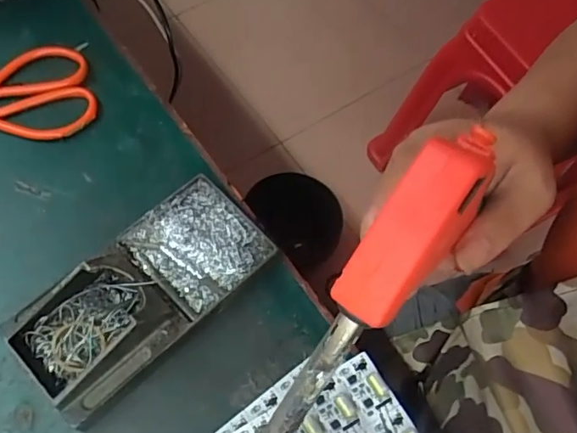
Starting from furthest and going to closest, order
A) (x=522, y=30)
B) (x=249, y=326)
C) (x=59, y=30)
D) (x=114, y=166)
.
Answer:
(x=522, y=30) > (x=59, y=30) > (x=114, y=166) > (x=249, y=326)

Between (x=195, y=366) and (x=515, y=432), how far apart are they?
7.14 inches

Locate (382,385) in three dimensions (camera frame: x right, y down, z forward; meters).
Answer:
(0.053, 0.095, 0.294)

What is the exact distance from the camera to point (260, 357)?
32.0 centimetres

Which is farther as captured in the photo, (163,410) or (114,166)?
(114,166)

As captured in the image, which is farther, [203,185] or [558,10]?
[558,10]

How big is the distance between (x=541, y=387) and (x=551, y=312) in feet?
0.142

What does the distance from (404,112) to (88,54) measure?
0.866 m

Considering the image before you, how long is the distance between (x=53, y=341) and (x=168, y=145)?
0.523 ft

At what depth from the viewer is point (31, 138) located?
0.367m

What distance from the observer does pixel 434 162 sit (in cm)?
21.6

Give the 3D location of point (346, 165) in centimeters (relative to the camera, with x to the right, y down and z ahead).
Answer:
(15.2, -13.2, 139.4)

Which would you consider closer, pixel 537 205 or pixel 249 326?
pixel 537 205

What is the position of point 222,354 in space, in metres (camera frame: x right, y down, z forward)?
(-0.041, 0.085, 0.317)

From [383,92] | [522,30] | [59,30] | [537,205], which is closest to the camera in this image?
[537,205]

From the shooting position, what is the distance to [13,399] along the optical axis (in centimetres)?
29.3

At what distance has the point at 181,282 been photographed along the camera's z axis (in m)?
0.328

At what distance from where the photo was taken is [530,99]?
13.42 inches

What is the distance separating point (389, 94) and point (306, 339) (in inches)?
46.99

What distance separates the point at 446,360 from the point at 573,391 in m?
0.131

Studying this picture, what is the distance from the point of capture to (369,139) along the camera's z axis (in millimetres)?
1410

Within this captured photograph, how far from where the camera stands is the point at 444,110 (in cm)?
146.4

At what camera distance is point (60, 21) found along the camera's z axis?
1.397ft
